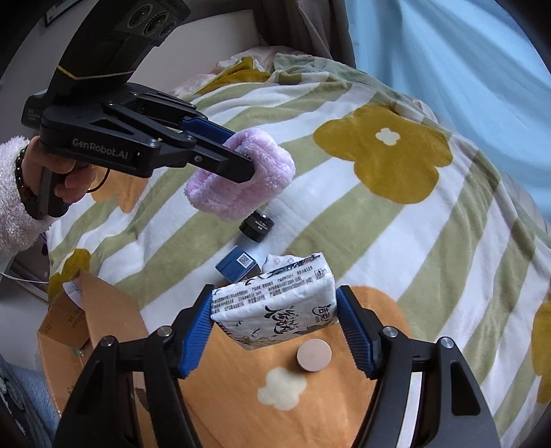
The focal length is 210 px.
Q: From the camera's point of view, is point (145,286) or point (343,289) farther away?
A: point (145,286)
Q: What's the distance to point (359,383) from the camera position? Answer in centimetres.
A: about 15.9 cm
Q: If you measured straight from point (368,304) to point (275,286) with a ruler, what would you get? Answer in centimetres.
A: about 14.4 cm
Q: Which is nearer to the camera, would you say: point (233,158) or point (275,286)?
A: point (275,286)
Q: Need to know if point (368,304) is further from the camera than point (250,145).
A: yes
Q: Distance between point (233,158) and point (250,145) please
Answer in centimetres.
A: about 1.7 cm
